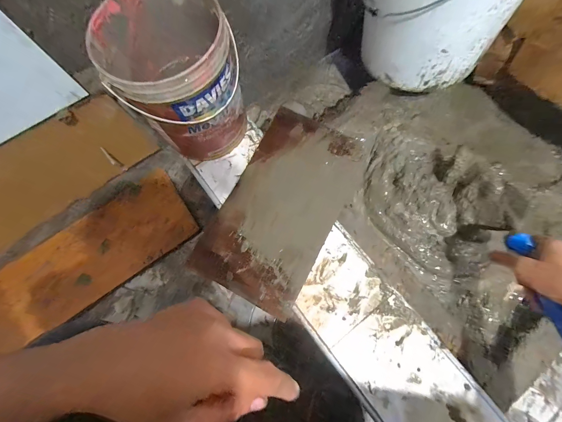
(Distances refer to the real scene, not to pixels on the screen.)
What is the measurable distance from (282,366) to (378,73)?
2.240ft

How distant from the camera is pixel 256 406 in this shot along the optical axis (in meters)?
0.21

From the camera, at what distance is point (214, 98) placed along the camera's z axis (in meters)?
0.37

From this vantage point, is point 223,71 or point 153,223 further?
point 153,223

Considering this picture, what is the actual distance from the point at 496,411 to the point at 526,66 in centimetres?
62.5

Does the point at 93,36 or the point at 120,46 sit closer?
the point at 93,36

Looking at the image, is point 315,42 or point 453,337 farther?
point 315,42

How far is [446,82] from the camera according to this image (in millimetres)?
535

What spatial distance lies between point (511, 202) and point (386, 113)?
1.003 feet

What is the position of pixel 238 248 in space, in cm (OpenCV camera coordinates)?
(-7.4, 6.6, 45.1)

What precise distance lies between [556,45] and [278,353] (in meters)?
0.81

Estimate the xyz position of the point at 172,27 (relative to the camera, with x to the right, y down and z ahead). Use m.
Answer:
(-0.175, -0.298, 0.417)

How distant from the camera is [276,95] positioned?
2.398 ft

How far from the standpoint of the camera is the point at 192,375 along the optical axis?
6.96 inches

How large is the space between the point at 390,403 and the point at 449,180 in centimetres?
39.7

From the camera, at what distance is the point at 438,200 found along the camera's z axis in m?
0.50

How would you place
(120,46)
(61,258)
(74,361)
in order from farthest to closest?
(61,258) > (120,46) > (74,361)

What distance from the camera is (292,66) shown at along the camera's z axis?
2.239ft

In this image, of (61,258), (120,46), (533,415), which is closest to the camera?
(120,46)

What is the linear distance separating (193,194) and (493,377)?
696 millimetres

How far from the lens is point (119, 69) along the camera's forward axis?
1.294 ft

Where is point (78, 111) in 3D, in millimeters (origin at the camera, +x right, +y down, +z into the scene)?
(-336, -165, 426)

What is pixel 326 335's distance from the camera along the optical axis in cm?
41.8
